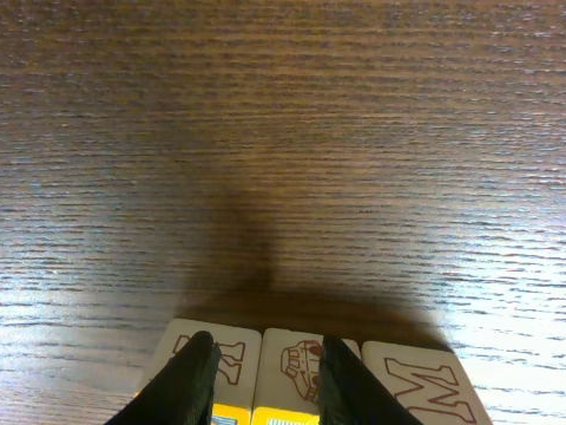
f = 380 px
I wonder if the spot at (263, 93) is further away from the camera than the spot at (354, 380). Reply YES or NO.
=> YES
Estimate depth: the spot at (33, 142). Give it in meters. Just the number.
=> 0.102
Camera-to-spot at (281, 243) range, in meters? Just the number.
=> 0.110
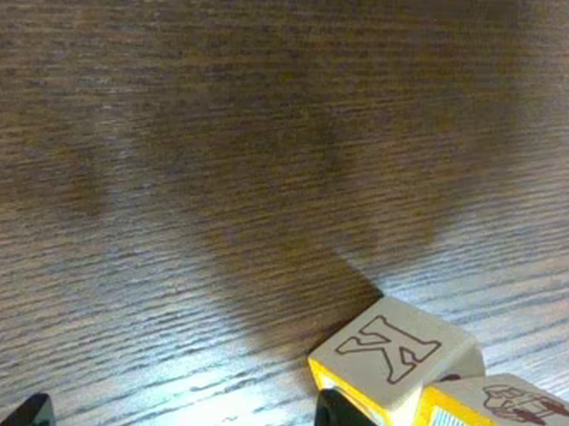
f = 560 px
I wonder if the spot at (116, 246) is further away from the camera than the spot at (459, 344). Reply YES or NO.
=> NO
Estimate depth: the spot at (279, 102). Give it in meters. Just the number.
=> 0.129
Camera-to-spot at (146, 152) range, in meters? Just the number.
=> 0.112
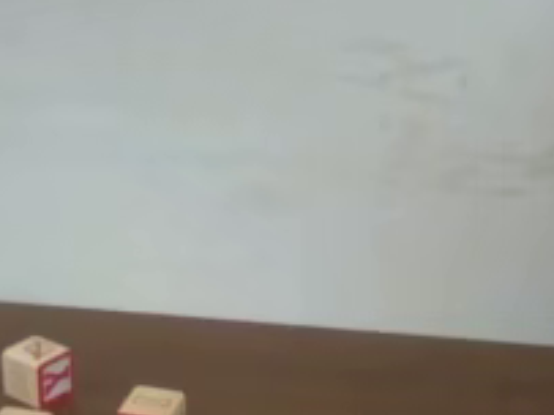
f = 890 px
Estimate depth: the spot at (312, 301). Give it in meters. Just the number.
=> 0.657
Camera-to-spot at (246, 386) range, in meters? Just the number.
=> 0.573
